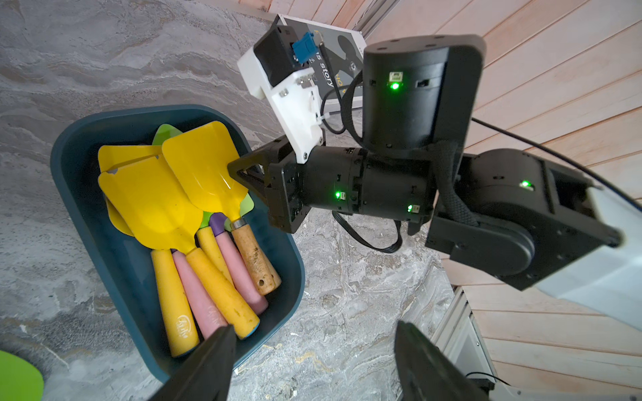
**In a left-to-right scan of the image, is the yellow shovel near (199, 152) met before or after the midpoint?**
Before.

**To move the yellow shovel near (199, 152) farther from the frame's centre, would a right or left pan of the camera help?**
Right.

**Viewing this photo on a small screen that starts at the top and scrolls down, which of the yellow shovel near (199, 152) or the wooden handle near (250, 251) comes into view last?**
The wooden handle.

